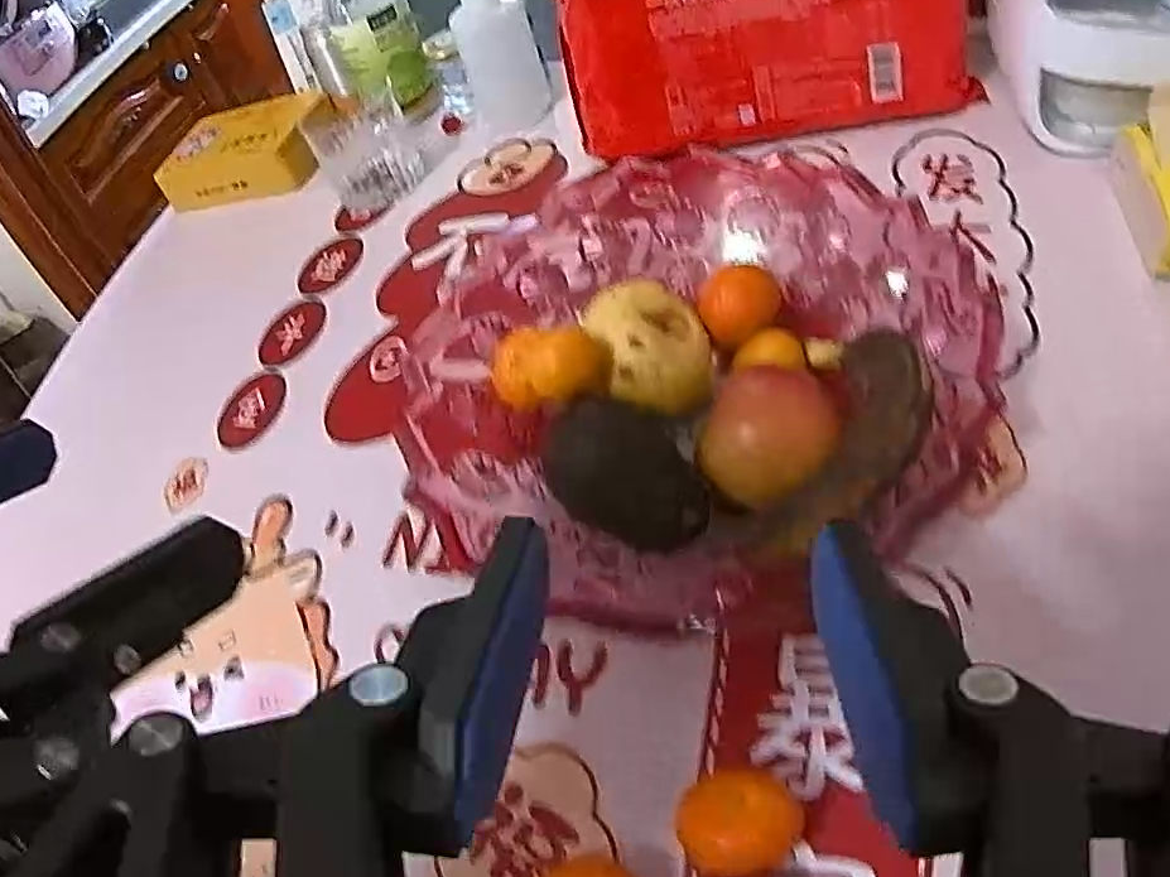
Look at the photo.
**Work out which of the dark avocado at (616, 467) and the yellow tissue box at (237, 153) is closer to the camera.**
the dark avocado

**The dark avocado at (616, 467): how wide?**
0.054 m

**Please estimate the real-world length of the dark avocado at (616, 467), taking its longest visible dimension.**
0.077 m

